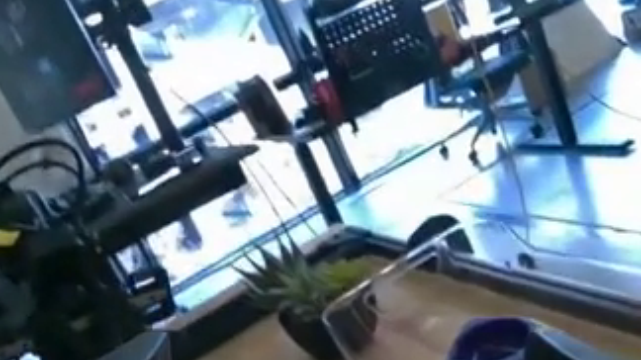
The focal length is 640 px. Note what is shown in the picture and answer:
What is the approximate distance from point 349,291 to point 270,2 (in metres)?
3.254

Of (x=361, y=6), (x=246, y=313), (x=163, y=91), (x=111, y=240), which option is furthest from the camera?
(x=361, y=6)

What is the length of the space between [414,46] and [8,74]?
67.67 inches

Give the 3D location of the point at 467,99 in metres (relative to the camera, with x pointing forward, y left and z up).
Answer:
(4.067, -0.901, 0.482)

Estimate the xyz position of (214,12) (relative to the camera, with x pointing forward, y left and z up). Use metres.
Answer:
(3.568, 0.582, 0.898)

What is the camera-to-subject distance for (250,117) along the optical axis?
3.167 meters

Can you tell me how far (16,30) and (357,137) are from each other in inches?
110.84

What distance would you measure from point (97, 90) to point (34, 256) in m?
0.701

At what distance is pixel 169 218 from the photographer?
1.190m

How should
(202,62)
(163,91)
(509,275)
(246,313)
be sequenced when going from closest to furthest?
(509,275) → (246,313) → (163,91) → (202,62)

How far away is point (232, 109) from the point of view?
11.759 feet

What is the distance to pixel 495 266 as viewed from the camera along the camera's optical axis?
25.87 inches

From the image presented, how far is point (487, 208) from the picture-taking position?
131.15 inches

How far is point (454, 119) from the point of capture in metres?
4.269

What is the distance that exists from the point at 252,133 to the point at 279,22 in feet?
2.174

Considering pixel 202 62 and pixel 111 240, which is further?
pixel 202 62

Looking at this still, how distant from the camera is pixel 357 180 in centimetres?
403.0

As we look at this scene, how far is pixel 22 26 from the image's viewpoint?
1289mm

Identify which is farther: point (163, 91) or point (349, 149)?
point (349, 149)

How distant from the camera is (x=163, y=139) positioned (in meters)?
1.541

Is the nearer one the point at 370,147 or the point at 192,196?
the point at 192,196

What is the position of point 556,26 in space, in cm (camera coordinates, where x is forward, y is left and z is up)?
(428.0, -150.4, 96.6)
